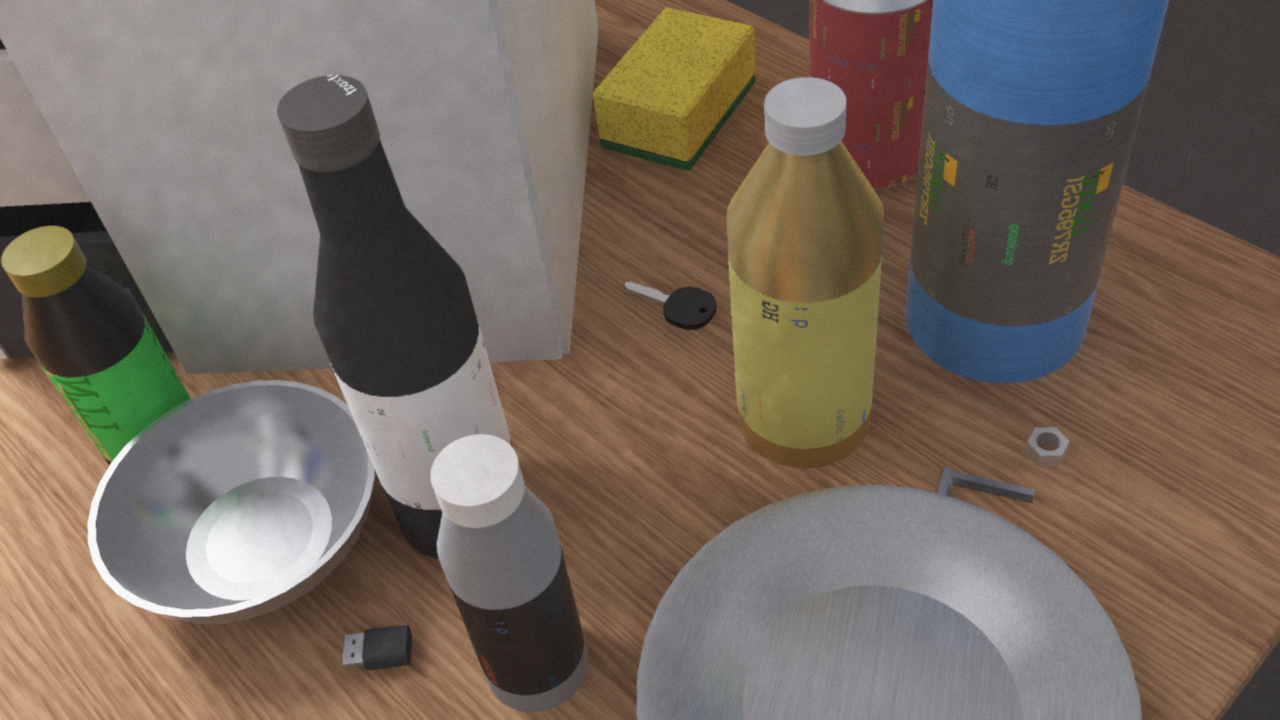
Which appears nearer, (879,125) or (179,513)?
(179,513)

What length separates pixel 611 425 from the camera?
611mm

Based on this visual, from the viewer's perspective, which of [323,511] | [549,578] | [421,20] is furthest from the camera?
[323,511]

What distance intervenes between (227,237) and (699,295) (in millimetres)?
235

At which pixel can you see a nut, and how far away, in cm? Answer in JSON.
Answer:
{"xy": [1049, 439], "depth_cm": 57.6}

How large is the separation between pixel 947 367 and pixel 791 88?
0.651 feet

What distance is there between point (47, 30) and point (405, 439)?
0.217 metres

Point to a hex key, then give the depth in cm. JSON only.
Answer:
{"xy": [980, 485], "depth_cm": 56.2}

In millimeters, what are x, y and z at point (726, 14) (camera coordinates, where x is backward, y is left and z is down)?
(-832, -57, -228)

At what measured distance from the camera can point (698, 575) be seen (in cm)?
53.0

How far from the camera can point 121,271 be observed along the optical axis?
62.0cm

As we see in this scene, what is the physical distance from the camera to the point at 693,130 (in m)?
0.716

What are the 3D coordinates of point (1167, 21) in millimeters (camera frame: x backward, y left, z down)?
(-2140, -895, -574)

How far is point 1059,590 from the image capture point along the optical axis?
20.09 inches

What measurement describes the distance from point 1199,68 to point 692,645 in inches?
73.60

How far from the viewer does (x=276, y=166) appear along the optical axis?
552mm

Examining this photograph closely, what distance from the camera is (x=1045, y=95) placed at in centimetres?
48.0

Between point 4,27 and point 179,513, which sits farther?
point 179,513

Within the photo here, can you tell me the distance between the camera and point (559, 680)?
0.503 meters
